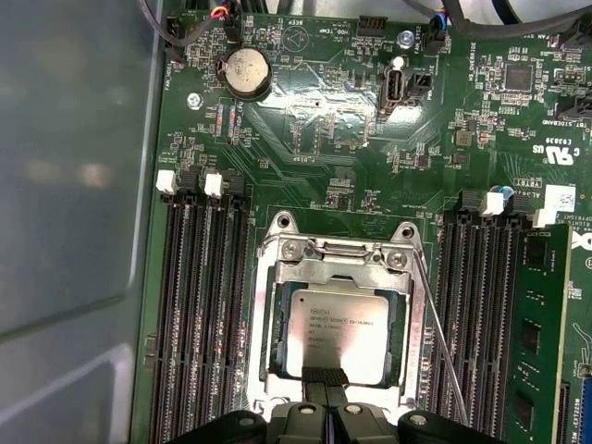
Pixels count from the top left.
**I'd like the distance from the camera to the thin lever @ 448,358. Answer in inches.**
6.3

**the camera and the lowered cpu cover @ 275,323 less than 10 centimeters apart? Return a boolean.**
false

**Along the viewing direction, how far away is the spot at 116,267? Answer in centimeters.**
15.0

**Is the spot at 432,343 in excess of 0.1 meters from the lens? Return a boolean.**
true

